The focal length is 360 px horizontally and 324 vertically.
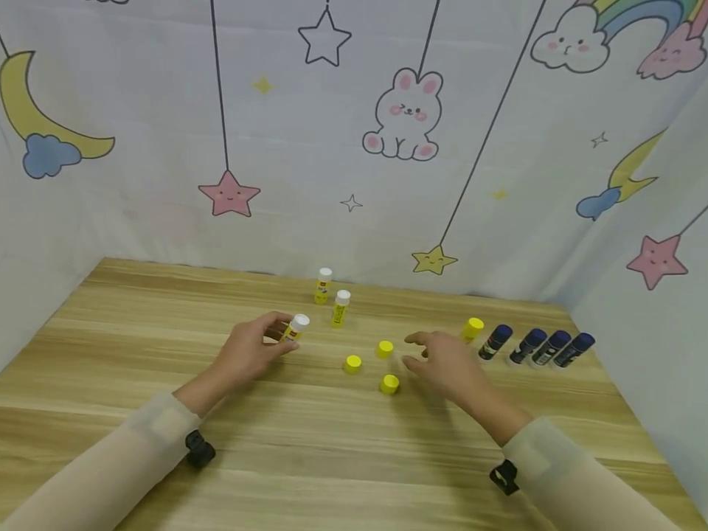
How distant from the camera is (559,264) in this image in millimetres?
759

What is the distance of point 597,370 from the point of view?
0.712 m

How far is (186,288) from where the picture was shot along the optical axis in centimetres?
68.9

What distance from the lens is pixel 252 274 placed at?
750mm

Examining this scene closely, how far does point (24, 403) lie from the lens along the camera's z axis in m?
0.468

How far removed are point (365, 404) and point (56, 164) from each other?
66.3cm

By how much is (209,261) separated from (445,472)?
579 millimetres

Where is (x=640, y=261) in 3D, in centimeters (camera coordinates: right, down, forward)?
(48.3, -0.8, 65.9)

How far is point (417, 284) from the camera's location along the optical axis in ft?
2.572

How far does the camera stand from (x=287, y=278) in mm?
759

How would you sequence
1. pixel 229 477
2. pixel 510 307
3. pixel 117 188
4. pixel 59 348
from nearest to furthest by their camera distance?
pixel 229 477
pixel 59 348
pixel 117 188
pixel 510 307

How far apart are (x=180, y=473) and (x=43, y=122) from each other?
0.606 metres

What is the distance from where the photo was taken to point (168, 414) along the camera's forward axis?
1.242ft

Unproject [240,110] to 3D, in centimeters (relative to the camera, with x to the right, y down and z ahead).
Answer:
(-17.0, -25.8, 52.7)

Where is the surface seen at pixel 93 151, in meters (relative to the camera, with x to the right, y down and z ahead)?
(-0.434, -0.212, 0.567)

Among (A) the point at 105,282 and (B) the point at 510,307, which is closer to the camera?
(A) the point at 105,282

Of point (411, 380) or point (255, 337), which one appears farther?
point (411, 380)

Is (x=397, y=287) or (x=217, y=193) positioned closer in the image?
(x=217, y=193)

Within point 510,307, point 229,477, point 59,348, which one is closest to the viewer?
point 229,477

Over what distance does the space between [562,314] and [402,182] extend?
0.494m

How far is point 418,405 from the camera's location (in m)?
0.580

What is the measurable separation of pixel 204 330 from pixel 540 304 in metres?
0.703

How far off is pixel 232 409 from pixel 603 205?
0.730m
